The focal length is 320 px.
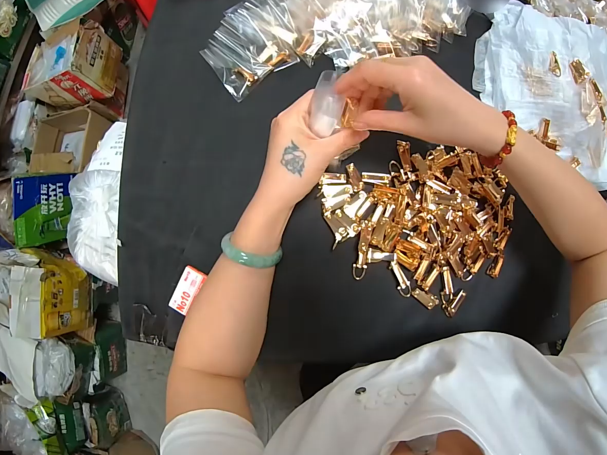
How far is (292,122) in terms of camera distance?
0.884ft

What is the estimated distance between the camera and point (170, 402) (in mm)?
245

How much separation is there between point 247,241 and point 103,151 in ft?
0.986

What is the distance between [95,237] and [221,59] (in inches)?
11.92

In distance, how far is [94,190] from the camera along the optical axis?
1.202ft

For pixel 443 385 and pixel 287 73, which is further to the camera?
pixel 287 73

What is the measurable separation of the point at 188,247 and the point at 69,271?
765 mm

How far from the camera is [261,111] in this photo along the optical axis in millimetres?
357

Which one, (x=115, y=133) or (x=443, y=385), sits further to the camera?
(x=115, y=133)

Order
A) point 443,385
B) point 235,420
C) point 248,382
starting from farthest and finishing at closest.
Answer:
point 248,382 → point 235,420 → point 443,385

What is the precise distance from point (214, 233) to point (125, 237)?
11.8 centimetres

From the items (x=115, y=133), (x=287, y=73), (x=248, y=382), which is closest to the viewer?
(x=287, y=73)

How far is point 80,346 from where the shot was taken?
80.7 centimetres

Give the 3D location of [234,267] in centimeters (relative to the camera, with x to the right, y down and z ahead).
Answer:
(-6.4, 3.7, 28.5)

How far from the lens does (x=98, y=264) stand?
0.397 meters

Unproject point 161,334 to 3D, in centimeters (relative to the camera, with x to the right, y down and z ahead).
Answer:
(-17.1, 13.0, 34.1)

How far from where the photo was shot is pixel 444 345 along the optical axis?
23.9cm

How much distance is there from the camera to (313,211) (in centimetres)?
33.7

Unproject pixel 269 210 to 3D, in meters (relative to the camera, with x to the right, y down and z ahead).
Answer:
(-0.031, -0.015, 0.288)

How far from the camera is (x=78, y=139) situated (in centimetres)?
104.8

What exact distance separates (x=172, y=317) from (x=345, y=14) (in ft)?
1.408

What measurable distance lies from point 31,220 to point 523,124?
1164 millimetres

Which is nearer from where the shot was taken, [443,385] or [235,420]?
[443,385]
